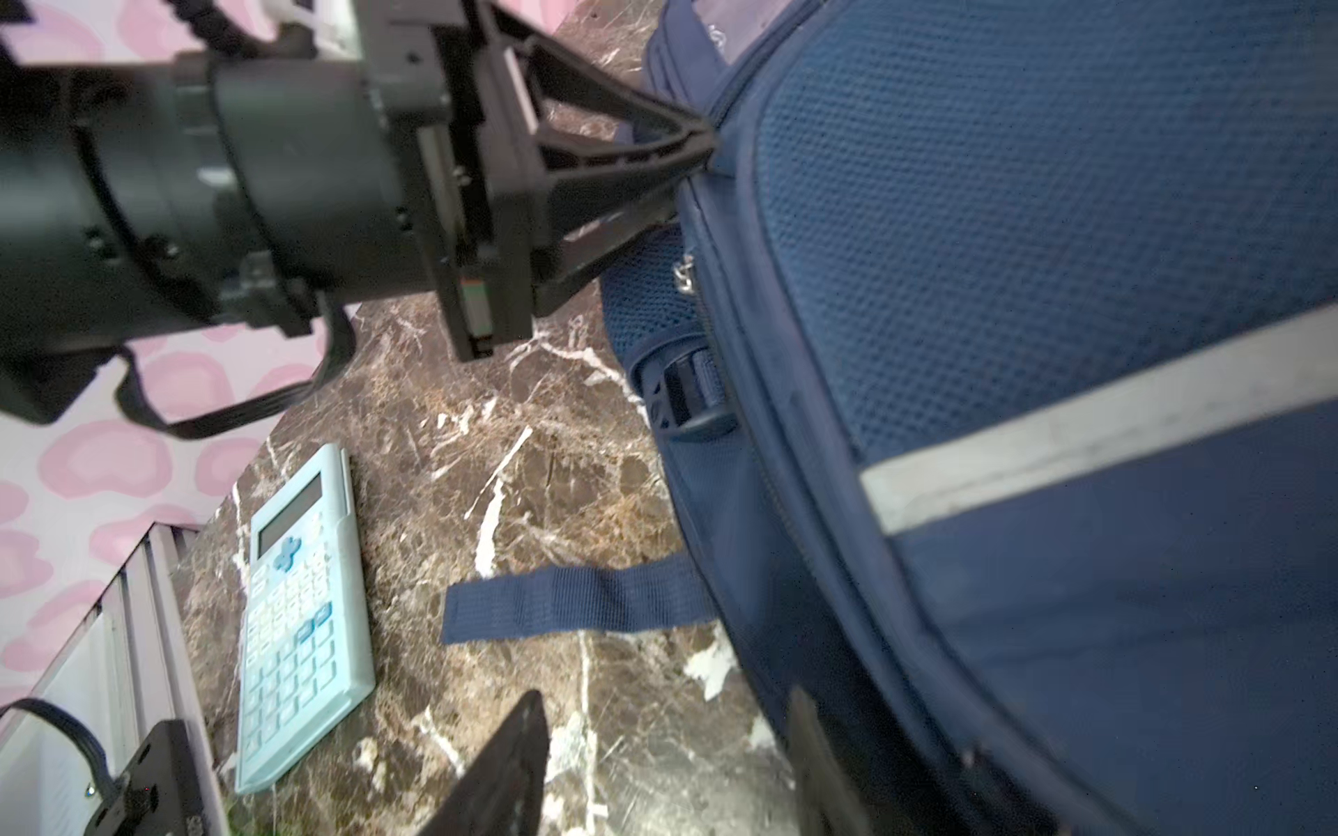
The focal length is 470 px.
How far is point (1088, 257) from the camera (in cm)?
7.9
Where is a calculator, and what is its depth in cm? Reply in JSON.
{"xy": [309, 674], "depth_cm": 22.9}
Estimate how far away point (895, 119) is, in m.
0.109
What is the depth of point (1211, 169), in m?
0.073
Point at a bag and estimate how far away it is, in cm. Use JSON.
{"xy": [978, 358], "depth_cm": 8.3}
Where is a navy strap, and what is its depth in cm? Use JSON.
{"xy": [652, 596], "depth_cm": 18.4}
